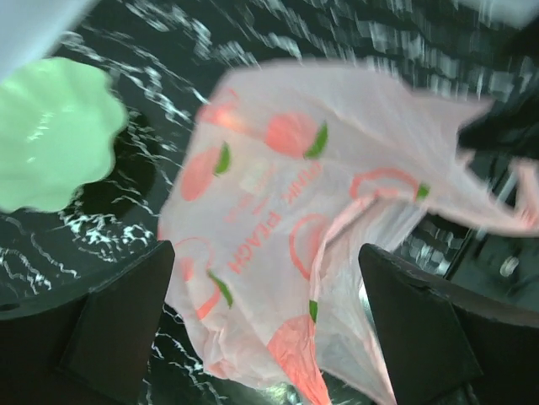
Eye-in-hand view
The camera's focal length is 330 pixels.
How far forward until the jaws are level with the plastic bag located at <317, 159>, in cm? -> 19.7
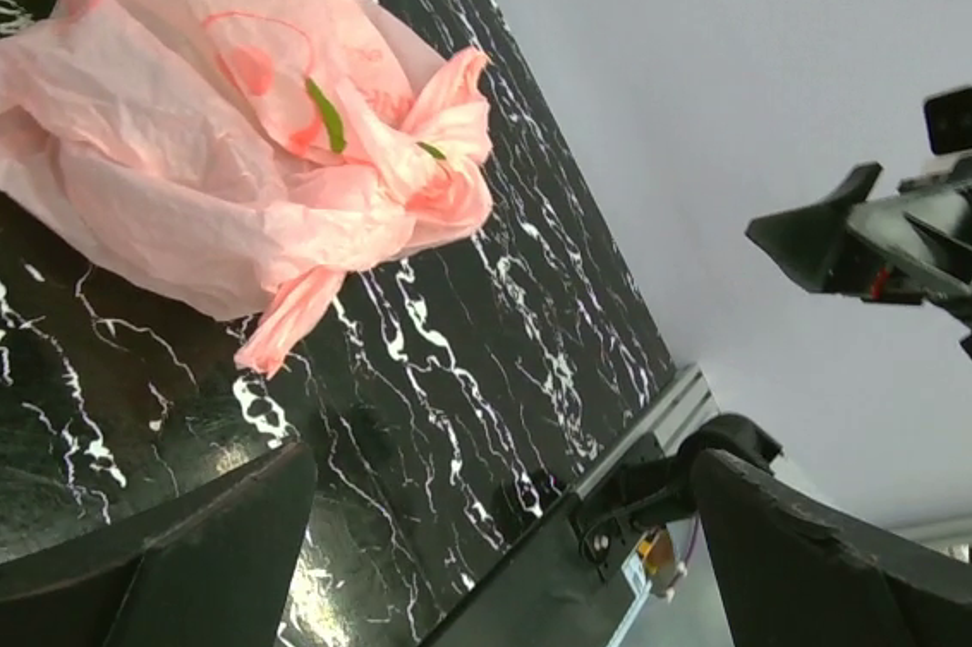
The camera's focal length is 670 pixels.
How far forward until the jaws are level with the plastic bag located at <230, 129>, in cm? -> 20.9
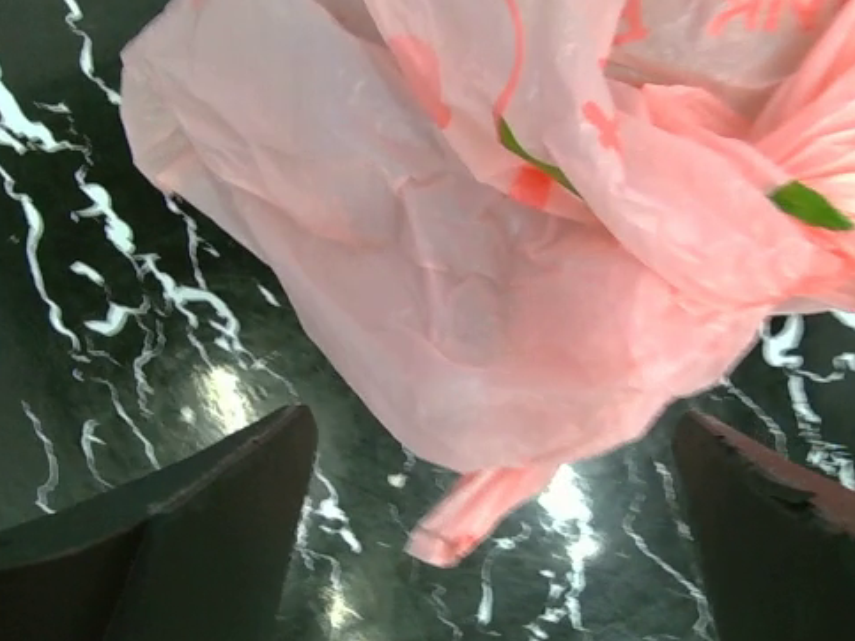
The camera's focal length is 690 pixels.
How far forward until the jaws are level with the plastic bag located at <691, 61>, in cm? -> 9.2
